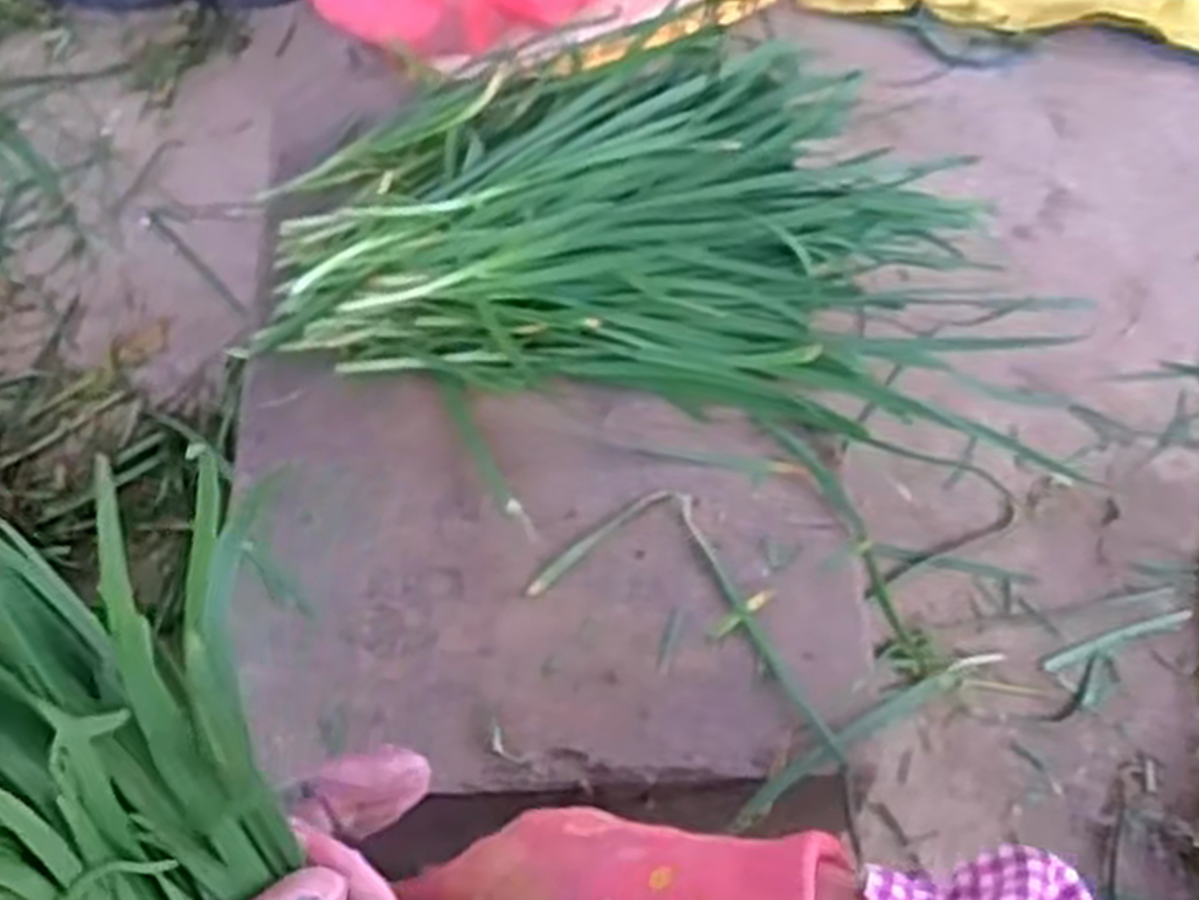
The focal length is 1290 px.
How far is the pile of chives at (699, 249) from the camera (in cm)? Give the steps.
Edge pixels: (278, 222), (1047, 338)
Physical span ≈ 41.2 cm
Span in pixels = √((1047 - 278)² + (338 - 222)²) = 778 px
Distance = focal length × physical span / span in pixels = 1290 × 41.2 / 778 = 68.3 cm
